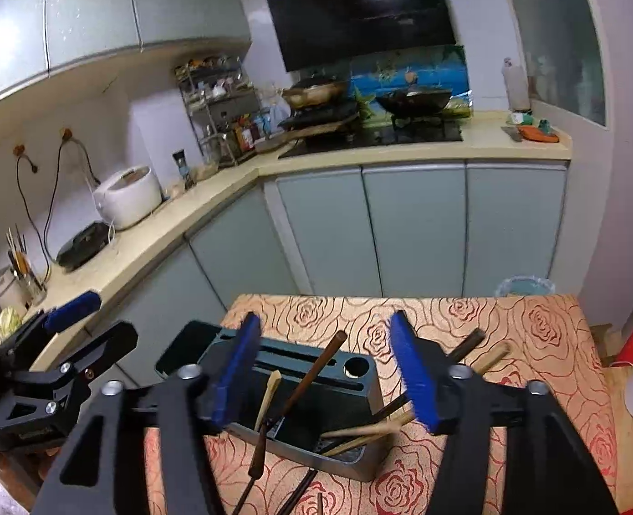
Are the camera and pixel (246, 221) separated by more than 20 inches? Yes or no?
yes
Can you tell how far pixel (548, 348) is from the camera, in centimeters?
Roughly 28.0 centimeters.
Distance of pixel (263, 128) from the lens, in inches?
Somewhere near 55.1 inches.
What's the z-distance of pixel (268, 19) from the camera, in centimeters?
Around 113.6 centimeters.
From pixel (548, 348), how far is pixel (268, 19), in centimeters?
Looks like 180.2 centimeters.
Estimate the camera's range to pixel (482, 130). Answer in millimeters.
Estimated at 889 millimeters.
